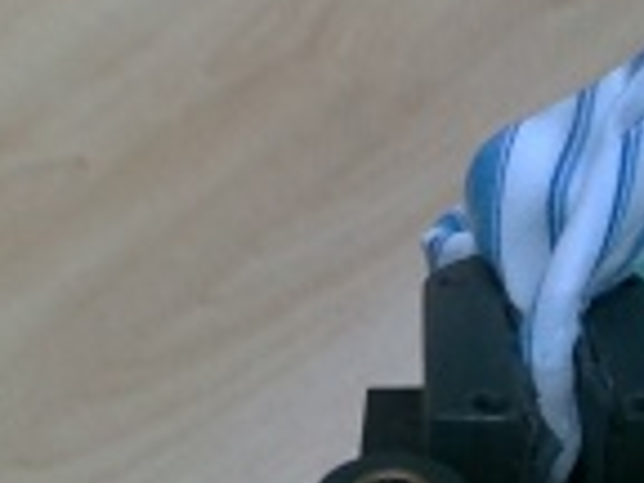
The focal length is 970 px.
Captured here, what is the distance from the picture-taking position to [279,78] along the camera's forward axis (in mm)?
247

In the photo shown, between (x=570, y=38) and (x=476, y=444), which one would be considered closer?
(x=476, y=444)

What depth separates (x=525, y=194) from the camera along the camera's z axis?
0.296ft

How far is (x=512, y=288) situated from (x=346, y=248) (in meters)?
0.134

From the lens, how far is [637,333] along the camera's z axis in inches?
3.25

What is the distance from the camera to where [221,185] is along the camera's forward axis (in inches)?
9.33

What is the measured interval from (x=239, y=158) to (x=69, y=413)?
7.1cm

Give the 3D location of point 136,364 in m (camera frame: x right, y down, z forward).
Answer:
(-0.041, 0.028, 0.221)

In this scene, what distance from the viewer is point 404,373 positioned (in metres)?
0.212

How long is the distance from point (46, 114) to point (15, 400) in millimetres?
73

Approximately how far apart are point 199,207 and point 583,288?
159 millimetres

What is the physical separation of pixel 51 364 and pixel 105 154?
0.054 m

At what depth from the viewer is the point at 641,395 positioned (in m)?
0.074

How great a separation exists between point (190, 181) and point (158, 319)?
0.116 feet

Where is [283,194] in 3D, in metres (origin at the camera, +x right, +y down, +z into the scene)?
(-0.008, -0.011, 0.234)

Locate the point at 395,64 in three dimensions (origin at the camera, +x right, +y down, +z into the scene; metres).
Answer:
(0.019, -0.044, 0.244)

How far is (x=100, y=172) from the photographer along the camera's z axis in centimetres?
24.3

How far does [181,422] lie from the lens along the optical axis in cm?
21.4

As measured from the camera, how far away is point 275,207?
0.232 m

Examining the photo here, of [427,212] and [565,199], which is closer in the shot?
[565,199]
